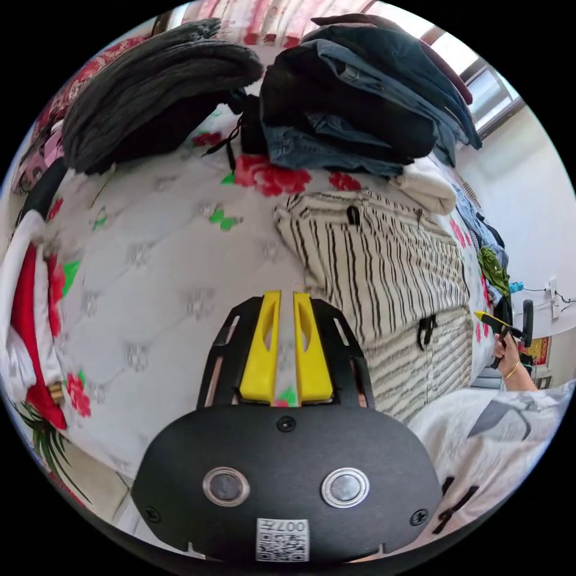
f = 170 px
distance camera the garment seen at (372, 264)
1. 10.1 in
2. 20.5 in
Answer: 1. 10.1 in
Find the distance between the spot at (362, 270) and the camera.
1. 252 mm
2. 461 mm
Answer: 1. 252 mm
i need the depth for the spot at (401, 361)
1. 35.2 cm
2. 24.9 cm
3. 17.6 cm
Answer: 2. 24.9 cm
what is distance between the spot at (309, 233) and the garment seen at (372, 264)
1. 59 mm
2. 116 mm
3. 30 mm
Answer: 2. 116 mm
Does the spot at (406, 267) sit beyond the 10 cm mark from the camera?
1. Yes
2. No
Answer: 1. Yes
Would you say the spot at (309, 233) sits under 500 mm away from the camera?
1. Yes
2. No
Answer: 1. Yes
